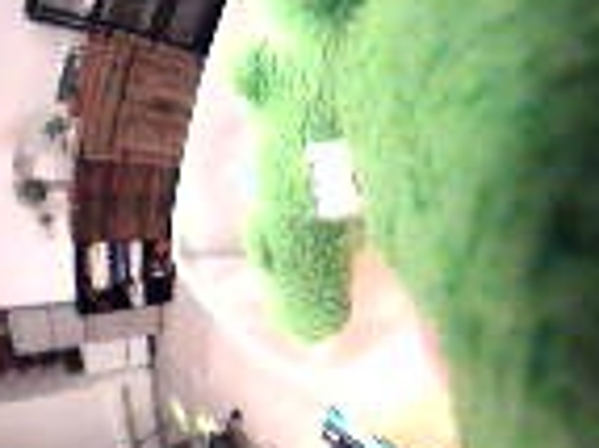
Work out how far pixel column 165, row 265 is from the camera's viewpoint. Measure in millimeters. 2737 millimeters.
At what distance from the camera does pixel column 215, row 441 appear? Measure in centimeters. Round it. 225 centimeters.
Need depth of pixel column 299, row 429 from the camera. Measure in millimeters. 1639 millimeters.
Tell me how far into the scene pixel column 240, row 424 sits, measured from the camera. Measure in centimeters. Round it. 209 centimeters.
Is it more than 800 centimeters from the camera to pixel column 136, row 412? No.
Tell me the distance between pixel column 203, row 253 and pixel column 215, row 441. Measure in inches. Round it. 102 inches.
